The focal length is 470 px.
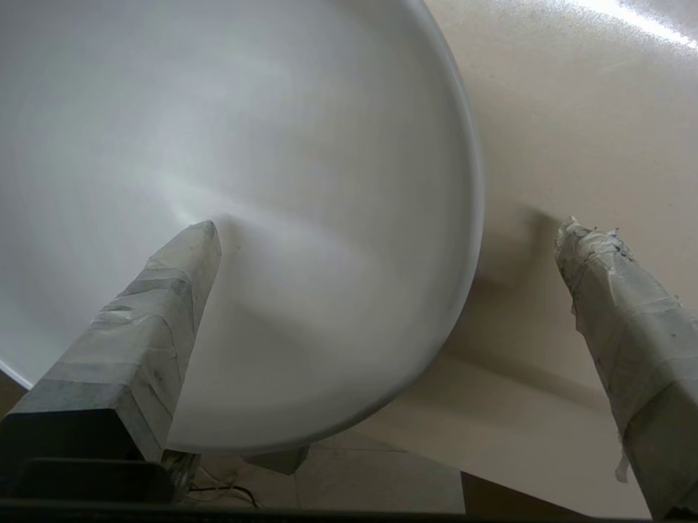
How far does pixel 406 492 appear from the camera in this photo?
1493 mm

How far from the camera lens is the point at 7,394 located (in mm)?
1433

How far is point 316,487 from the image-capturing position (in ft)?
4.98

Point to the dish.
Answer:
[106,145]

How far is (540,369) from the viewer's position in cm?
16.0

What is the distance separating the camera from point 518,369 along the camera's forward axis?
0.16m

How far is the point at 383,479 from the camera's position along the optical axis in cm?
148.1

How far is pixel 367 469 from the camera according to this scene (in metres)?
1.47
